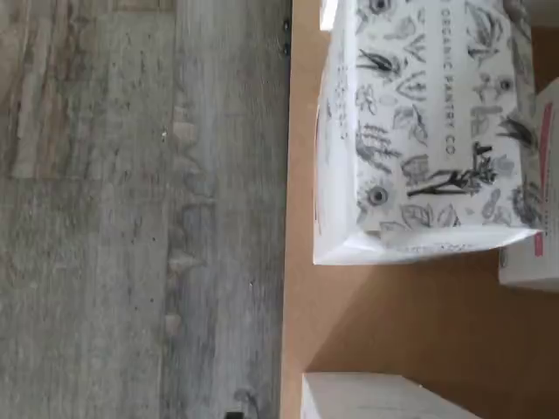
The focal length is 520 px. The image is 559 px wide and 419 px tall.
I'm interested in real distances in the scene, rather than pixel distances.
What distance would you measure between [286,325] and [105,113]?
23.4cm

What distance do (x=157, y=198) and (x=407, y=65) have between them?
28.6cm

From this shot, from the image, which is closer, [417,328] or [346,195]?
[346,195]

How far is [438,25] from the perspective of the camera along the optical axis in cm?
18.7

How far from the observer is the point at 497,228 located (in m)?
0.17

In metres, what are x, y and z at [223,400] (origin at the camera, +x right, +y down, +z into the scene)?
(-0.049, 0.139, 0.407)

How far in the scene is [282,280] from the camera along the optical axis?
42.3 cm

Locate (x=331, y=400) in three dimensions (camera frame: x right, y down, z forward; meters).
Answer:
(0.020, 0.083, 0.242)

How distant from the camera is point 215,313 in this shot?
0.42 meters

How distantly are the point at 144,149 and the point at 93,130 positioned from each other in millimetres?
44

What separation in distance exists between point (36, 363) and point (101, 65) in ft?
0.80

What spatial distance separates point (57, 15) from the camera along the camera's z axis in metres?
0.45

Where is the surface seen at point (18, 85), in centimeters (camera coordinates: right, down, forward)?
(-22.1, -11.0, 43.7)

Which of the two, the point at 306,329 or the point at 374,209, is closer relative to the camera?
the point at 374,209

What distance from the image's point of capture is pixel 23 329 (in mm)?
407

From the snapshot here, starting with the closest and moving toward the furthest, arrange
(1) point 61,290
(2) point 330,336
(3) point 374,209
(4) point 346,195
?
(3) point 374,209 → (4) point 346,195 → (2) point 330,336 → (1) point 61,290

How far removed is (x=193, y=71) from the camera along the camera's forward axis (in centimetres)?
44.6

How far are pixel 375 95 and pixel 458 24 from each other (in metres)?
0.04

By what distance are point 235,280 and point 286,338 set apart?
0.09 m

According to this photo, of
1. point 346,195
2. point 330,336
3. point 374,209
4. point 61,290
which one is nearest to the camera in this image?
point 374,209

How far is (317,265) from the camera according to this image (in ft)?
1.17

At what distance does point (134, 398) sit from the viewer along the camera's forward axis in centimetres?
40.3

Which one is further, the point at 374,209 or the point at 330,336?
the point at 330,336
